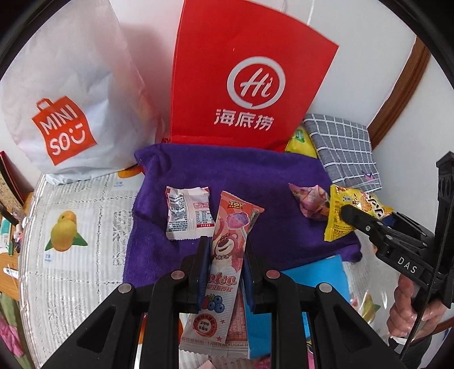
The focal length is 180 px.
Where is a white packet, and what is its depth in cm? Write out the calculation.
Location: (189, 219)
Endpoints: (168, 213), (210, 212)
Size in pixels = sqrt((210 - 168)**2 + (213 - 212)**2) = 42 px
Actual size ~ 5.4 cm
Distance from the camera = focal length * actual size / size in pixels = 180 * 5.4 / 42 = 23.1 cm
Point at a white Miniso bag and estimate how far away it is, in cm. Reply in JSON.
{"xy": [82, 119], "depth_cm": 14.3}
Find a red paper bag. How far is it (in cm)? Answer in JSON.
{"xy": [251, 68], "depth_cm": 17.8}
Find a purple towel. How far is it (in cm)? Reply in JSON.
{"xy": [257, 176], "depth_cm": 30.8}
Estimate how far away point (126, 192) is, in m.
0.235
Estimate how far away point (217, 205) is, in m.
0.255
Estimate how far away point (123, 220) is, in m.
0.210
